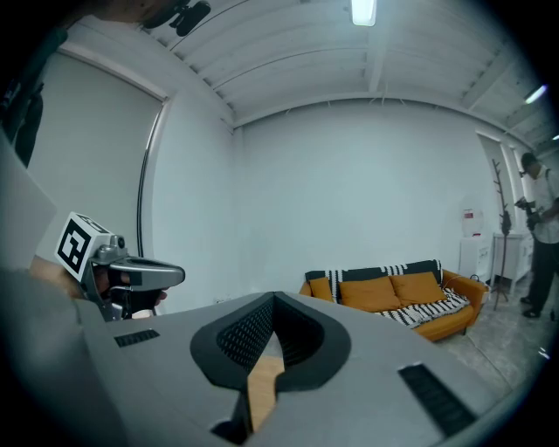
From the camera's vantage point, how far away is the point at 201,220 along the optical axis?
1109mm

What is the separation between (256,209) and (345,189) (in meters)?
1.021

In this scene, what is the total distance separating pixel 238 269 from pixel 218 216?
0.702m

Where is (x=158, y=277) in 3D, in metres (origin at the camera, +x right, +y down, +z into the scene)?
(-0.164, 0.069, 0.140)

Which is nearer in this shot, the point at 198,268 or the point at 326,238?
the point at 198,268

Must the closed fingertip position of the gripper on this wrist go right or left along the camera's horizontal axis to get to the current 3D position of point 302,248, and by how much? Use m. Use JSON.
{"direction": "right", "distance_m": 0.288}

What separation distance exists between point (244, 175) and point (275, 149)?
50.2 centimetres

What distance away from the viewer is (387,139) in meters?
1.071

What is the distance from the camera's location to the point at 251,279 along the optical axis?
5.176 ft

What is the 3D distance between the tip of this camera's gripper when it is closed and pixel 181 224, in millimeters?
1098

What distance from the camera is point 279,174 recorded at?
1.469 meters

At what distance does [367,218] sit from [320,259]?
64.3 cm

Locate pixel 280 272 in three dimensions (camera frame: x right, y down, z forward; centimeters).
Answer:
(4.8, 52.3, 146.6)

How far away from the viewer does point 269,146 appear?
151.2cm

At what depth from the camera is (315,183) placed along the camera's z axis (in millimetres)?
1348

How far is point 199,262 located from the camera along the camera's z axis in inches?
41.05

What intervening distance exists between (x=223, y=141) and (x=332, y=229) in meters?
1.657

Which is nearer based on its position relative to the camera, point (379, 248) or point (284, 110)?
point (379, 248)

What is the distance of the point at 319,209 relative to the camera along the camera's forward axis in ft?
4.396

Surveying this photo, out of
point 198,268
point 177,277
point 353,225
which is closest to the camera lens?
point 177,277

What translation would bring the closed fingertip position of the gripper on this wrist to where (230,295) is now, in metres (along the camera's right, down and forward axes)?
(-0.519, 0.720, 1.247)

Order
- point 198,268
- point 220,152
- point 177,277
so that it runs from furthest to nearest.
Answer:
point 220,152
point 198,268
point 177,277

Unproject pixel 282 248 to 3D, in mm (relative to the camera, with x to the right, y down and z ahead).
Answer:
(67, 236, 1461)

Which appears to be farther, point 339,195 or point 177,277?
point 339,195

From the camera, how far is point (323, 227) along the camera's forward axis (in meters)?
1.326

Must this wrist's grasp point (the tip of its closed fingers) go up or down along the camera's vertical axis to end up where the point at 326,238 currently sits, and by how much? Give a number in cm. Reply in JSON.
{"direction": "down", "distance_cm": 6.6}

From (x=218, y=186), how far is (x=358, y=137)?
1.679 meters
